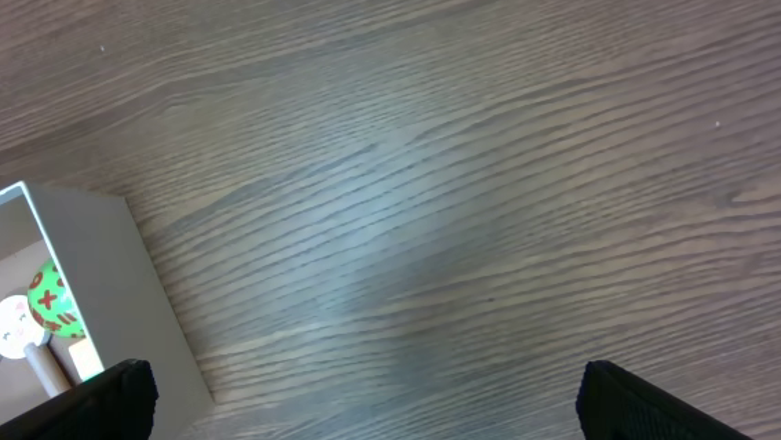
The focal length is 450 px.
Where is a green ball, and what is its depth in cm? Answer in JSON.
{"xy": [53, 308], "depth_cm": 29.9}
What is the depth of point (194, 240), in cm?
36.2
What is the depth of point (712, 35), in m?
0.339
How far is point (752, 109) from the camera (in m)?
0.334
